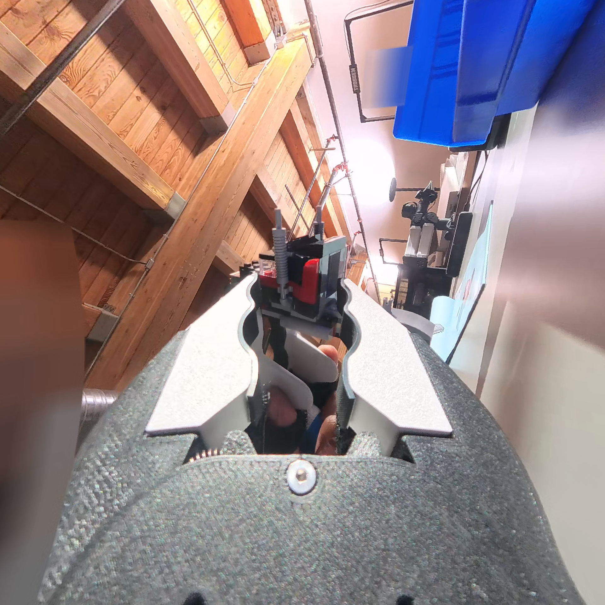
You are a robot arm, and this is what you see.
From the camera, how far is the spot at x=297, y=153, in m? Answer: 4.21 m.
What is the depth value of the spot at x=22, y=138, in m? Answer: 1.67 m.
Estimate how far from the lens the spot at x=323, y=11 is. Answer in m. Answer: 2.92 m.
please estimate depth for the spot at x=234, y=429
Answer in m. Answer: 0.07 m.
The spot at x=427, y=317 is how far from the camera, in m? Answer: 1.49 m.
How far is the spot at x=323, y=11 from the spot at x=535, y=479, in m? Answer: 4.43 m.
